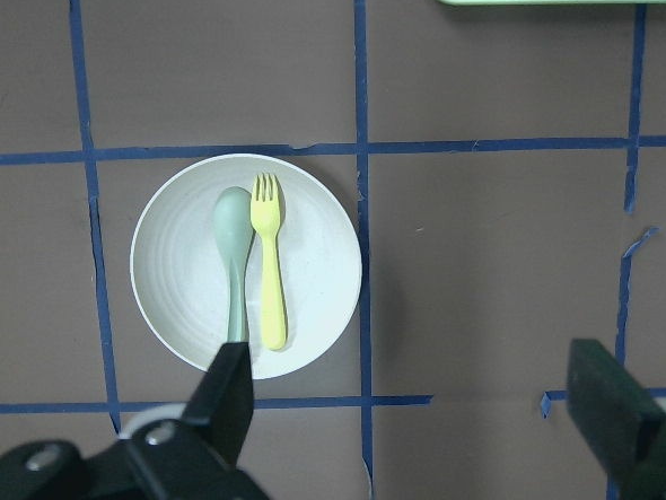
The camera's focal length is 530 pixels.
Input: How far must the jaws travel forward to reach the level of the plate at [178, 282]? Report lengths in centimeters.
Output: Approximately 30.2 cm.
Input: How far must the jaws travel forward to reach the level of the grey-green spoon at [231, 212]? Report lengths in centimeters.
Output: Approximately 29.6 cm.
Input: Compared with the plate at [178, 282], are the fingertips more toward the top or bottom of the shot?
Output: Bottom.
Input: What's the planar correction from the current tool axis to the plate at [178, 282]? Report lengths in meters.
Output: Left by 0.190 m and down by 0.076 m.
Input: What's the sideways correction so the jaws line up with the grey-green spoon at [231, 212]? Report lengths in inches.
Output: Left by 5.4 in.
